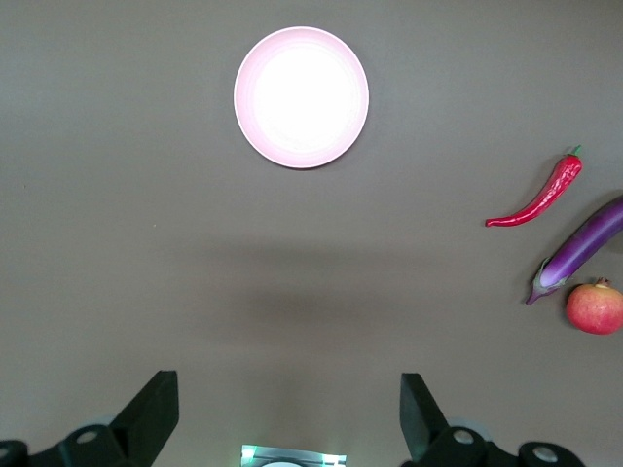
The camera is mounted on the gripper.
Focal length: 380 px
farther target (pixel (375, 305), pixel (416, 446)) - pixel (375, 305)
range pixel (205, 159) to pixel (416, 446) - 54.7 cm
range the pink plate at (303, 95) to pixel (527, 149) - 35.1 cm
